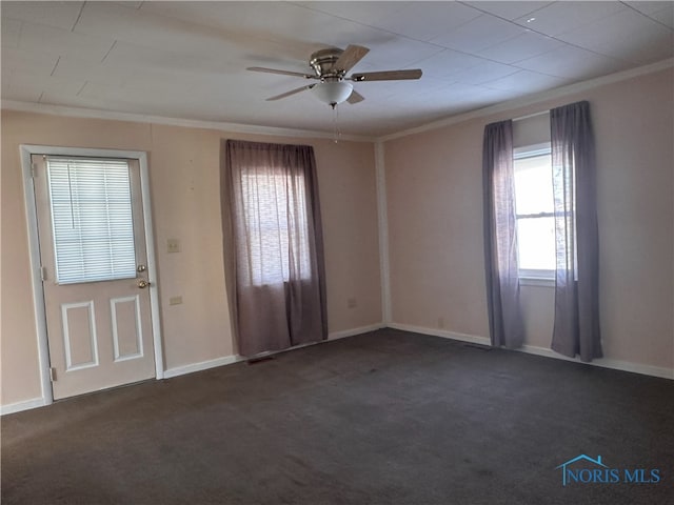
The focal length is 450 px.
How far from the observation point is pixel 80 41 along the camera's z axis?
8.53 feet

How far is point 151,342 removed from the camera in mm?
4324

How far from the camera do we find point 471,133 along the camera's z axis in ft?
16.1

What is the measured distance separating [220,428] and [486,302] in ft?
10.1

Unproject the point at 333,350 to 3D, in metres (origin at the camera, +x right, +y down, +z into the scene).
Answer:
(-0.04, 1.10, 5.07)

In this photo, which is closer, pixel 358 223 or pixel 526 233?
pixel 526 233

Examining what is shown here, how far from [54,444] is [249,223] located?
8.46ft

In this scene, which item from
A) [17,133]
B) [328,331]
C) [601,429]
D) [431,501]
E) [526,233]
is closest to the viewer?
[431,501]

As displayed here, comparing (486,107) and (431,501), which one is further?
(486,107)

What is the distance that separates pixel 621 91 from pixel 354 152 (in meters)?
2.98

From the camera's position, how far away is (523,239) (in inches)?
181

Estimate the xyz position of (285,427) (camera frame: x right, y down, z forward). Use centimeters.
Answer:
(-35, 121, 314)

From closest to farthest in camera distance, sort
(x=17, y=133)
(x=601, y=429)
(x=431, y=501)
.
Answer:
(x=431, y=501) → (x=601, y=429) → (x=17, y=133)

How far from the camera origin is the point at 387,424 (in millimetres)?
3100

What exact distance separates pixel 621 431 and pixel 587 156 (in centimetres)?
228

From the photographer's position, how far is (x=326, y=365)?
454 centimetres

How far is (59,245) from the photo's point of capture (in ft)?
12.7

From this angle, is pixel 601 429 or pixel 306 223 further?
pixel 306 223

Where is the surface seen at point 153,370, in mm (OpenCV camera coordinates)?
(-1756, 1132, 4332)

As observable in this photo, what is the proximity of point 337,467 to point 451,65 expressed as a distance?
2823 millimetres

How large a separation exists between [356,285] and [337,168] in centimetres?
151

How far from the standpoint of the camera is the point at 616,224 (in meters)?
3.85

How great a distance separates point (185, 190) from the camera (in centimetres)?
454
